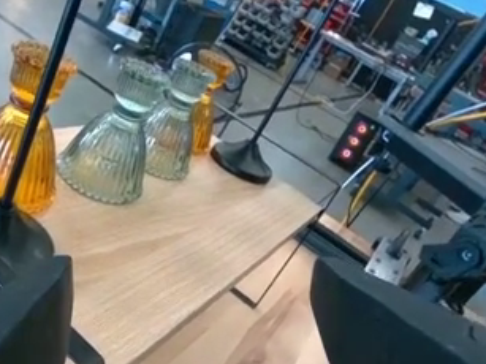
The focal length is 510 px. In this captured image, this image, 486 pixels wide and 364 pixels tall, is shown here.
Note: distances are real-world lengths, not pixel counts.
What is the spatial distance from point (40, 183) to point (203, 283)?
4.90 inches

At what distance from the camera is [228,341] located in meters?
0.533

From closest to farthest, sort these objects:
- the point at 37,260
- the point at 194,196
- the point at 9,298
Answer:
the point at 9,298, the point at 37,260, the point at 194,196

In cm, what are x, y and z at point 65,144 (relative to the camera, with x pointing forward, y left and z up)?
(38.6, 13.9, 2.9)

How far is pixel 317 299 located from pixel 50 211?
0.826 feet

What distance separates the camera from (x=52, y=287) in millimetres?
85

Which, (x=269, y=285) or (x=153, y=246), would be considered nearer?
(x=153, y=246)

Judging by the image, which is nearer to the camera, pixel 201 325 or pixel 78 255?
pixel 78 255

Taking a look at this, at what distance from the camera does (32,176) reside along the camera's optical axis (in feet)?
0.987

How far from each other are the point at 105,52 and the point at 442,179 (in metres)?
2.234

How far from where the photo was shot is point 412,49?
415.2cm

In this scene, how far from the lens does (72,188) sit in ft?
1.151

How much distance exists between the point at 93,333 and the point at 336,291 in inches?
7.28

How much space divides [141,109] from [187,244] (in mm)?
102

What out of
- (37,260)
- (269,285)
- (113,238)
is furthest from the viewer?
(269,285)

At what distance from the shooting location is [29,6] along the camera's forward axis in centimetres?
295.6

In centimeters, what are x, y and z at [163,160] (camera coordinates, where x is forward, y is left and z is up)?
(42.6, 6.8, 1.8)

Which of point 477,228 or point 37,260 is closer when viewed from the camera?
point 37,260

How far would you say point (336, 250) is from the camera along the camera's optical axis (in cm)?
88.8

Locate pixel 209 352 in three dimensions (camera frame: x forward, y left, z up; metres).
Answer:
(0.503, 0.034, -0.167)

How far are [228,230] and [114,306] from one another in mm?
160

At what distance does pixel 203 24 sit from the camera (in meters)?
3.551

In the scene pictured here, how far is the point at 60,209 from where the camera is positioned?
0.324 metres
